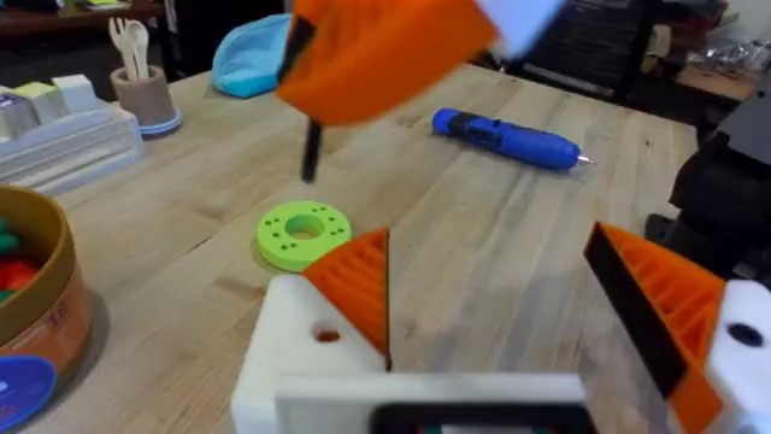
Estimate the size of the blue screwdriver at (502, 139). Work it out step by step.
Physical span ≈ 23.7 cm
Edges: (432, 121), (593, 162)
Apparent span = √((593 - 432)² + (162 - 121)²) = 166 px
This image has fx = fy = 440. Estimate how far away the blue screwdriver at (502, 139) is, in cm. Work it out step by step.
Distance from the camera = focal length × physical span / apparent span = 440 × 23.7 / 166 = 62.8 cm
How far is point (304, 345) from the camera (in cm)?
13.8
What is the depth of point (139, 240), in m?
0.403
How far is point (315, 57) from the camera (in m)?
0.109
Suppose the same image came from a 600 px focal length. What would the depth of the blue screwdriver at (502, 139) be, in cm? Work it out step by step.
Distance from the camera = focal length × physical span / apparent span = 600 × 23.7 / 166 = 85.7 cm
